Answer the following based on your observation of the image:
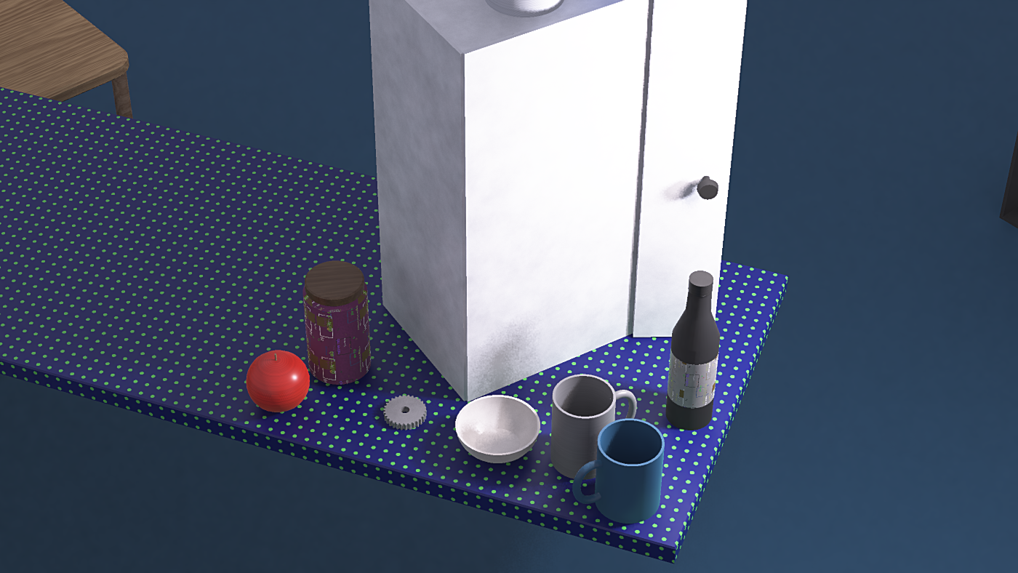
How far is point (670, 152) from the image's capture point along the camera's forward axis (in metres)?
2.500

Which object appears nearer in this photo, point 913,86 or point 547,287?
point 547,287

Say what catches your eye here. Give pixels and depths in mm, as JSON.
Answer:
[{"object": "mug", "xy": [582, 420], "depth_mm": 2440}]

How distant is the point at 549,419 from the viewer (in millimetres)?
2587

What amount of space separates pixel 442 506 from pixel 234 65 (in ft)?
4.507

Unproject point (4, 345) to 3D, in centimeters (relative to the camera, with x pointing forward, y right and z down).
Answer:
(268.7, -67.3, 7.8)

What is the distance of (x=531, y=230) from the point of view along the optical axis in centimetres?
248.5

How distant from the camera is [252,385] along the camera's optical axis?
255.6 cm

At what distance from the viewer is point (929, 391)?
3.599 m

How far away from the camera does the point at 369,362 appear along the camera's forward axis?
2644 mm

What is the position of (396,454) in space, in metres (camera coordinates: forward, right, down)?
(2.539, -0.142, 0.212)

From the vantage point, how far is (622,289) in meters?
2.647

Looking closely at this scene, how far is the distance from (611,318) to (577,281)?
0.347 feet

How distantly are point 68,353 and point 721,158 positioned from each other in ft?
2.958

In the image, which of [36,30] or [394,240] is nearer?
[394,240]

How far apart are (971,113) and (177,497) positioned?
6.210 feet

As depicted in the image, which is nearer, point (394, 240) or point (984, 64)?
point (394, 240)

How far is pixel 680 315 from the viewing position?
2680 mm
